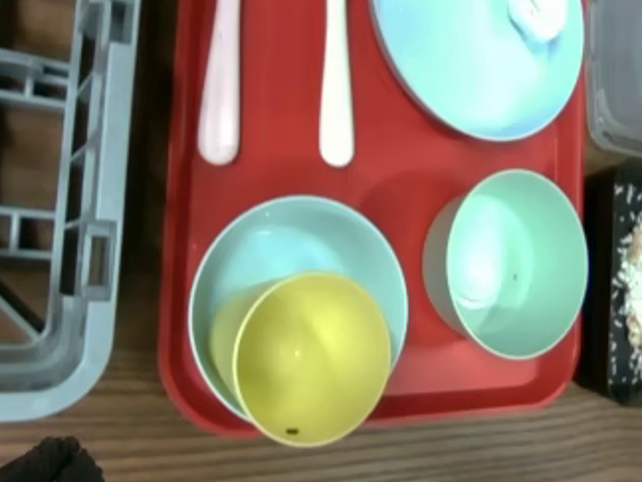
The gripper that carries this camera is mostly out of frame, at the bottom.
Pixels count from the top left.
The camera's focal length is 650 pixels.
Robot, is the cup at (506, 244) under 50 cm from your finger tips? Answer yes or no.
yes

Along the tool's pointing axis, how far past the tip is the red tray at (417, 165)?
32.9 cm

I need to line up with the red tray. How far sideways?
0.6 cm right

